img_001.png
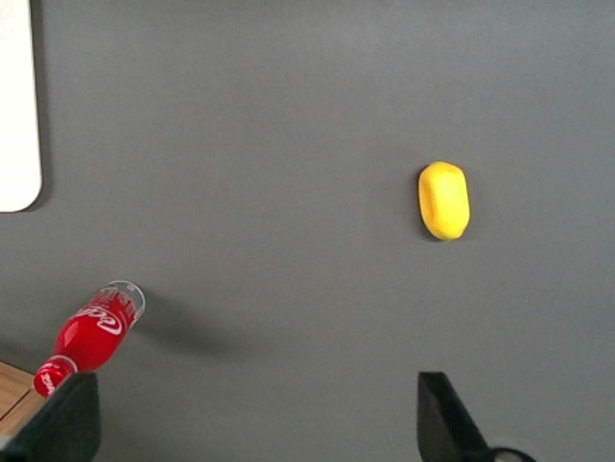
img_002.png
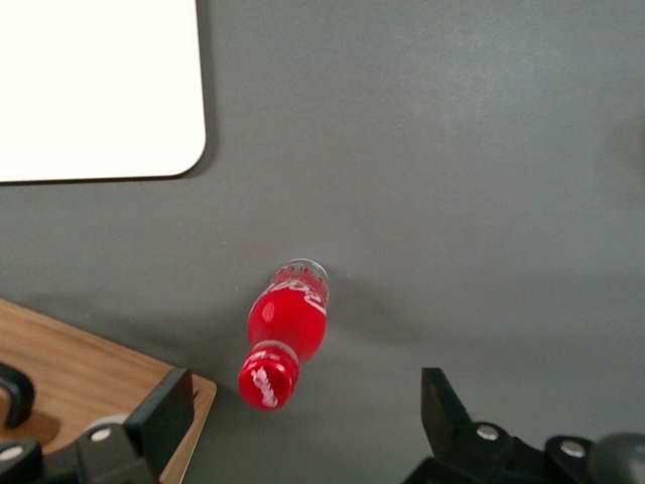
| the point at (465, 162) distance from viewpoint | 34.5 cm |
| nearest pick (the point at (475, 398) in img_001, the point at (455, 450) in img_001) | the point at (455, 450) in img_001 |
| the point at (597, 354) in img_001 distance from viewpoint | 64.6 cm |
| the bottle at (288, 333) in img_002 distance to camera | 22.9 cm |
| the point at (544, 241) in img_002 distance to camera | 35.4 cm |
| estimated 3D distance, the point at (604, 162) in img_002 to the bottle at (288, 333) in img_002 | 32.0 cm |
